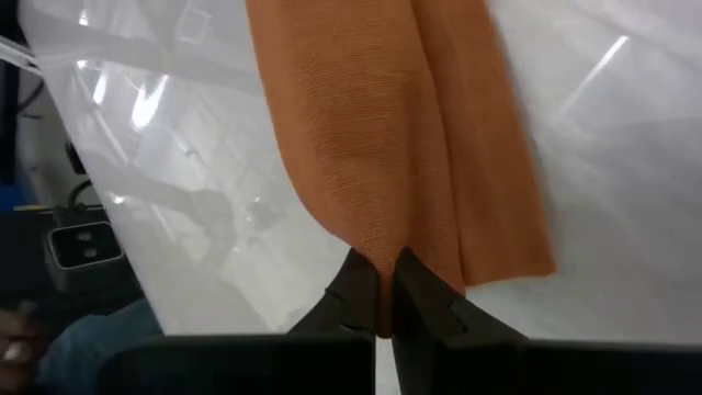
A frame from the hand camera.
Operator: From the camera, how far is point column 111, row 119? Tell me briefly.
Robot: Roughly 0.295 metres.
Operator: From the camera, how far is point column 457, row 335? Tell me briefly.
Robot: 0.059 metres, roughly.
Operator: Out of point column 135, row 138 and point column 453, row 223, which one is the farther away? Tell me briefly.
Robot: That would be point column 135, row 138.
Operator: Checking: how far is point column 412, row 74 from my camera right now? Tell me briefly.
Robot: 0.110 metres.
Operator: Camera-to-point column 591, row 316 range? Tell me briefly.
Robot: I'd say 0.092 metres.
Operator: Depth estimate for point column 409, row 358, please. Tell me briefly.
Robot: Estimated at 0.079 metres.
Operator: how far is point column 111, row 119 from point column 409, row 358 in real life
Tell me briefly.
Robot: ~0.321 metres
